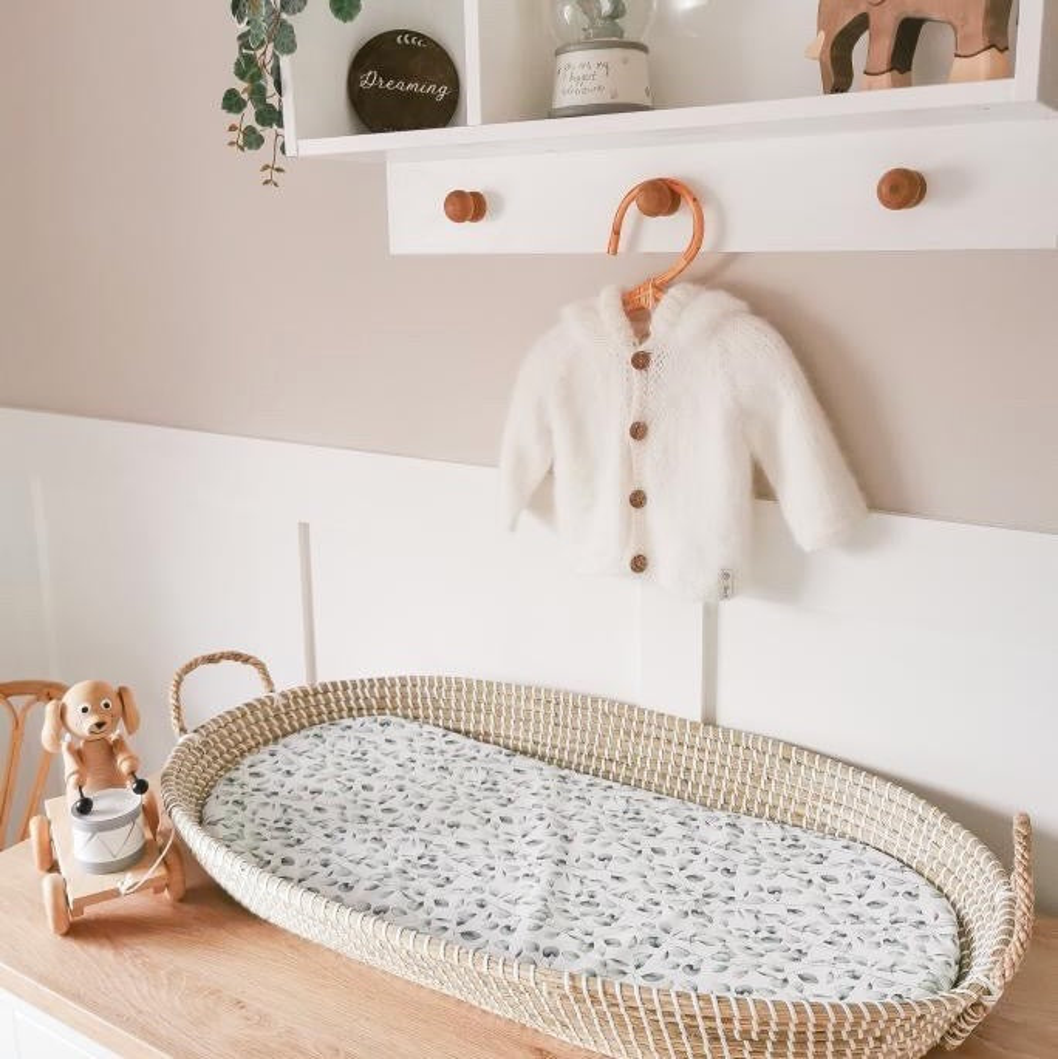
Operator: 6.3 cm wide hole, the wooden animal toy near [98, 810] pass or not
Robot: no
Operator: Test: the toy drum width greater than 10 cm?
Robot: no
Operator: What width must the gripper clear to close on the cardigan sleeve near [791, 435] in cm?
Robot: My estimate is 7 cm.
